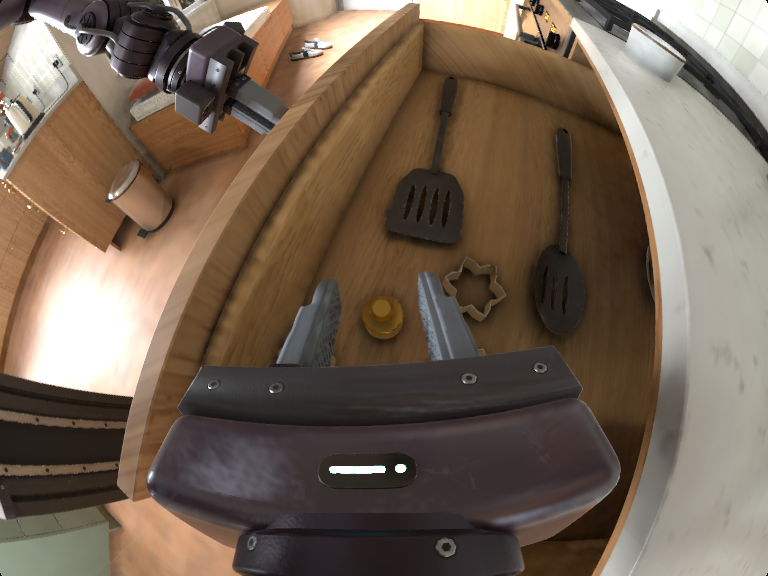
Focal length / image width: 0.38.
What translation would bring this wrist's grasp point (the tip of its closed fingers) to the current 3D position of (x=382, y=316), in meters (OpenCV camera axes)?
(0.002, 0.020, 0.053)

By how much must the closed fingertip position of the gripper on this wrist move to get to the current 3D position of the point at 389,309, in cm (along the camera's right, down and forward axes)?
(0.7, 1.5, 5.5)

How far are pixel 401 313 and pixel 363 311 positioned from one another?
0.102 ft

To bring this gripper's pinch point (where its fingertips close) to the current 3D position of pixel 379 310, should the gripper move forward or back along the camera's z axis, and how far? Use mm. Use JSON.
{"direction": "forward", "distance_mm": 55}

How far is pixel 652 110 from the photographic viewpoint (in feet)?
0.440

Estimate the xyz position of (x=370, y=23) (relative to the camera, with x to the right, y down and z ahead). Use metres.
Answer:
(-0.138, -2.711, 2.073)

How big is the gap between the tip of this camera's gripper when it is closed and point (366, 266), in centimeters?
11.5

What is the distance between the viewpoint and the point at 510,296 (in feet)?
0.848

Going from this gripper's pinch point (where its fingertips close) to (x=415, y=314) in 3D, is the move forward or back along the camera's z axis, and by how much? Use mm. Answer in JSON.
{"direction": "forward", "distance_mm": 93}

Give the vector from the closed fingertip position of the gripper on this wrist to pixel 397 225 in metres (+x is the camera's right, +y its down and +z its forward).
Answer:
(0.016, -0.063, 0.114)

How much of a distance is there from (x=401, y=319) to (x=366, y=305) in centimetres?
3.1

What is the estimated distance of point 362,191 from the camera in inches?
12.14

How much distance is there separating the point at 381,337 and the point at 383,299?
4.0 cm

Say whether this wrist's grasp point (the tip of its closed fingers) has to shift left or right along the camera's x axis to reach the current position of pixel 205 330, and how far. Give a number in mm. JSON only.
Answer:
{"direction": "left", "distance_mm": 108}

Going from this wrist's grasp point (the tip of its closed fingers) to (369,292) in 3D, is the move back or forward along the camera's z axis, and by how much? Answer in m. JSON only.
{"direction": "forward", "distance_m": 0.102}

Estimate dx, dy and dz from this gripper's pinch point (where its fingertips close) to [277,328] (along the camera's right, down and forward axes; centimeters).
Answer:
(-8.6, 3.2, 6.4)

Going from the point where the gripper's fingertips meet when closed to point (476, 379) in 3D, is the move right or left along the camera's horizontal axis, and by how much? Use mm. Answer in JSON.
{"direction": "right", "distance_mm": 26}

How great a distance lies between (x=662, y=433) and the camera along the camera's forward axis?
0.072m

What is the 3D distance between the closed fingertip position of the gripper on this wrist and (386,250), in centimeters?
12.3

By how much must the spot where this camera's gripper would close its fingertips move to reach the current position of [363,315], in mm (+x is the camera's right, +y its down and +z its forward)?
(-14, 21, 71)
